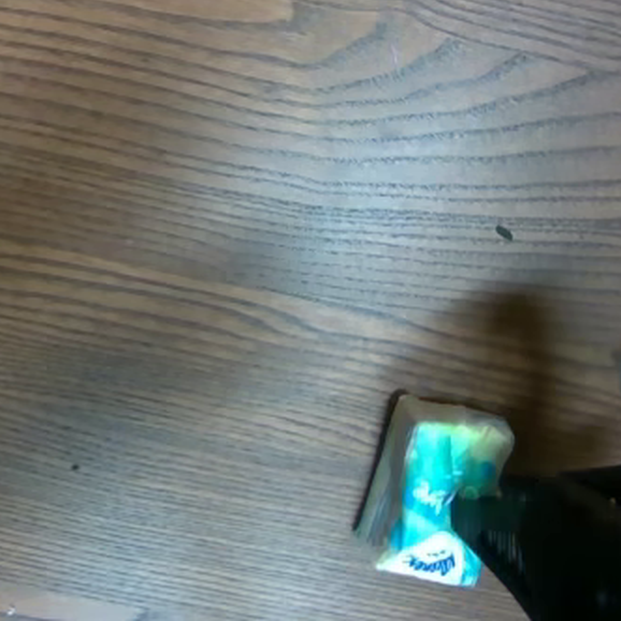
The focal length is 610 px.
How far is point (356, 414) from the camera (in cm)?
27.8
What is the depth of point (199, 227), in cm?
26.3
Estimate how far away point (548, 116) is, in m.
0.261
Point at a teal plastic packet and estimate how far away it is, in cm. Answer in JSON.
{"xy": [447, 442], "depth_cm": 25.9}
